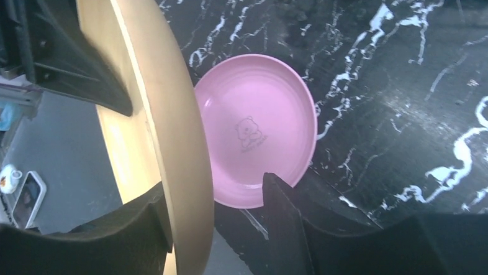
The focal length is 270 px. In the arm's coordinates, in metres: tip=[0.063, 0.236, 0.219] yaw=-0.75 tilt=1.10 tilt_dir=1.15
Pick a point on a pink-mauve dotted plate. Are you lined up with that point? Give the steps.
Pink-mauve dotted plate: pixel (253, 95)
Where the gripper would land if lowered straight down: (302, 176)
Error right in the picture ≈ -0.067 m
Error up in the picture ≈ 0.109 m
Picture right, in the arm's axes = (cos(yaw), sin(yaw)) = (cos(-0.75), sin(-0.75)) = (0.732, -0.682)
Picture up, in the arm's axes = (-sin(yaw), cos(yaw)) = (0.682, 0.732)
Move = error right · picture right + error up · picture up = -0.067 · (0.732, -0.682) + 0.109 · (0.682, 0.732) = (0.025, 0.125) m
New position = tip + move = (0.063, 0.236) + (0.025, 0.125) = (0.088, 0.361) m
Length of the move = √(0.025² + 0.125²) = 0.127 m
Lined up (within 0.02 m)? 0.127 ≥ 0.02, so no
